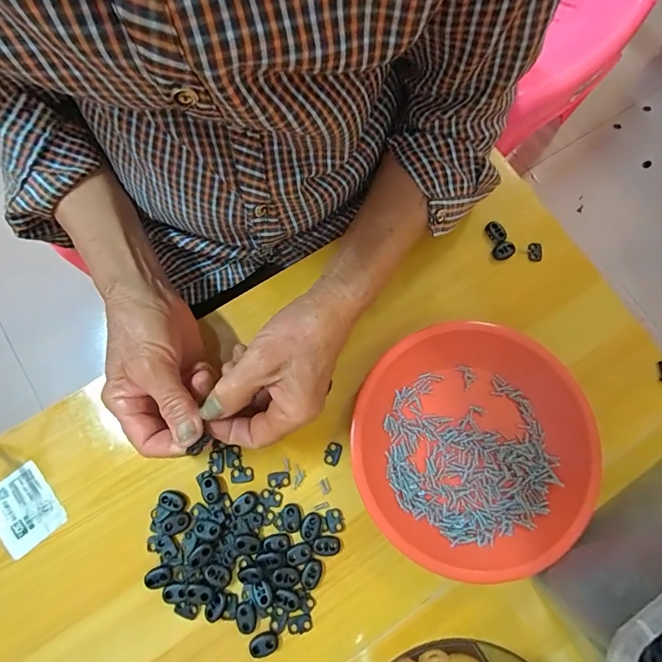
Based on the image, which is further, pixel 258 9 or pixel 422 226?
pixel 422 226

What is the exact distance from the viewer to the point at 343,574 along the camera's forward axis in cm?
32.3

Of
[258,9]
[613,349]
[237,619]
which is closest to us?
[258,9]

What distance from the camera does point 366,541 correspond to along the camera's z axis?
0.327 metres

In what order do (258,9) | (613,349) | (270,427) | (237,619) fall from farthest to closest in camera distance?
(613,349) → (237,619) → (270,427) → (258,9)

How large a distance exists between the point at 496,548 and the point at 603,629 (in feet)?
0.312

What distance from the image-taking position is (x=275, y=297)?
0.365 metres

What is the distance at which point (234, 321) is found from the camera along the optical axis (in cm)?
36.7

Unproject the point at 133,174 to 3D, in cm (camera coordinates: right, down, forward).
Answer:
(-16.3, -12.9, 33.6)

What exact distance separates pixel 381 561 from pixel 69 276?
106.0 centimetres

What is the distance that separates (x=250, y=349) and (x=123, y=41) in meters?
0.167

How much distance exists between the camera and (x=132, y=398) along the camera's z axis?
28.4cm

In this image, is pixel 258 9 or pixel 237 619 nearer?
pixel 258 9

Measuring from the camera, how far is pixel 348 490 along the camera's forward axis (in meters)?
0.336

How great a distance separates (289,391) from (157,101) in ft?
0.587

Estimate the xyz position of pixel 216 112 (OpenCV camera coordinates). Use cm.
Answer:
(-6.0, -11.5, 21.4)

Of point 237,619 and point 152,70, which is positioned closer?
point 152,70

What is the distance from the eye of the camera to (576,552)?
11.86 inches

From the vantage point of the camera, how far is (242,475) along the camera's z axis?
33.6 centimetres

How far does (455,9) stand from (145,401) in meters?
0.304

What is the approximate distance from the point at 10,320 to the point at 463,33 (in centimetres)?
102.4

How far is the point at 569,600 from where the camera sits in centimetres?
26.0

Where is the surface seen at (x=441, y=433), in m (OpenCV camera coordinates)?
(0.093, 0.087, 0.343)
